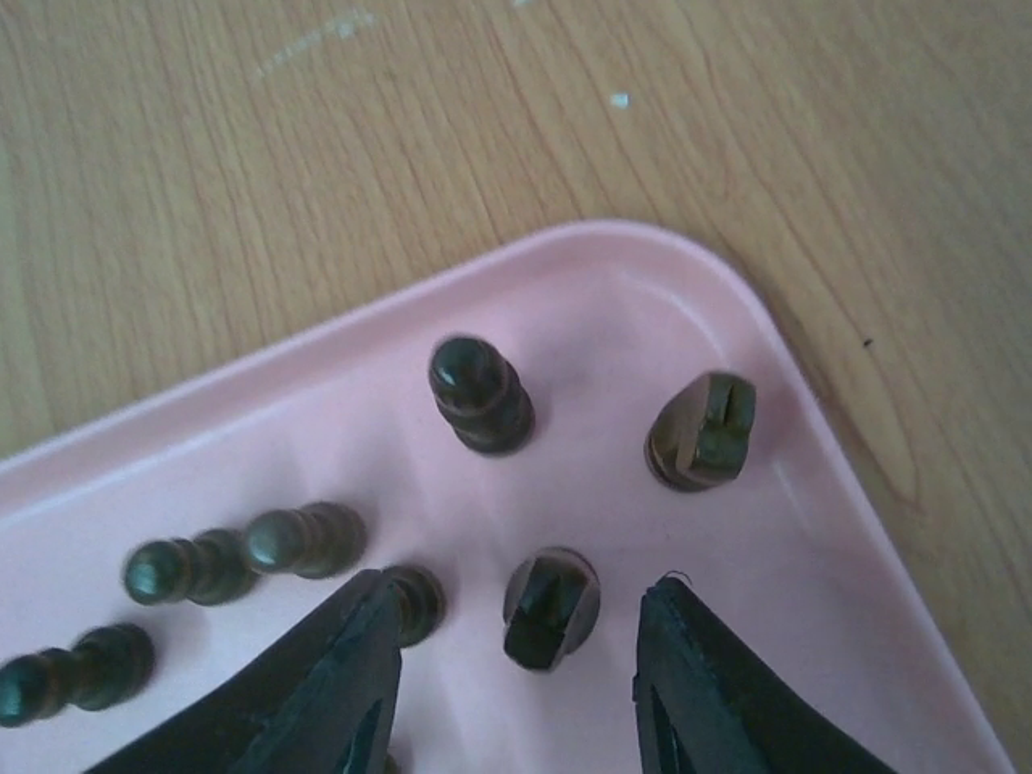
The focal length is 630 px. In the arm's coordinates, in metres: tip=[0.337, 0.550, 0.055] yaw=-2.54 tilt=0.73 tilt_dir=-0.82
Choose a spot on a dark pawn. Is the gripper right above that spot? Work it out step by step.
Dark pawn: pixel (108, 665)
Where the gripper would land: (523, 609)
Gap right in the image ≈ -0.083 m
Gap up in the image ≈ -0.013 m
Image right, in the arm's axes = (cos(yaw), sin(yaw)) = (cos(-2.54), sin(-2.54)) = (-0.824, -0.566)
Image up, in the arm's axes = (-sin(yaw), cos(yaw)) = (0.566, -0.824)
Move = gap right × image right + gap up × image up = -0.083 × (-0.824, -0.566) + (-0.013) × (0.566, -0.824) = (0.061, 0.058) m
New position = tip + move = (0.337, 0.550) + (0.061, 0.058) = (0.398, 0.608) m
Distance to move = √(0.061² + 0.058²) = 0.084 m
Lined up (within 0.02 m)? 0.084 ≥ 0.02, so no
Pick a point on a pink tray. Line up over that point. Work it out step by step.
Pink tray: pixel (607, 313)
Where the gripper would land: (523, 609)
Gap right in the image ≈ 0.013 m
Gap up in the image ≈ 0.058 m
Image right, in the arm's axes = (cos(yaw), sin(yaw)) = (cos(-2.54), sin(-2.54)) = (-0.824, -0.566)
Image up, in the arm's axes = (-sin(yaw), cos(yaw)) = (0.566, -0.824)
Move = gap right × image right + gap up × image up = 0.013 × (-0.824, -0.566) + 0.058 × (0.566, -0.824) = (0.022, -0.055) m
New position = tip + move = (0.337, 0.550) + (0.022, -0.055) = (0.359, 0.495) m
Distance to move = √(0.022² + (-0.055)²) = 0.059 m
Lined up before the move (within 0.02 m)? 0.059 ≥ 0.02, so no
